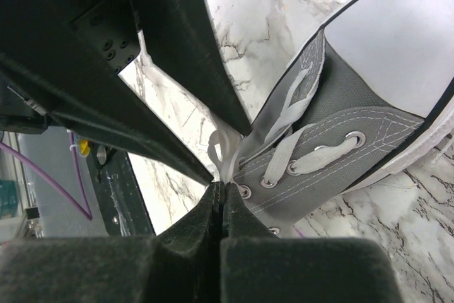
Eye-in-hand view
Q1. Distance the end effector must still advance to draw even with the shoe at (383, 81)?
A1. 1.9 centimetres.

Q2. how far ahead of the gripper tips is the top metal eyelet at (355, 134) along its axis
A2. 0.8 centimetres ahead.

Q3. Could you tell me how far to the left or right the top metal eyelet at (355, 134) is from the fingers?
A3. Estimate: 6.2 centimetres right.

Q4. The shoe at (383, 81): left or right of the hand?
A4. Pretty sure it's right.

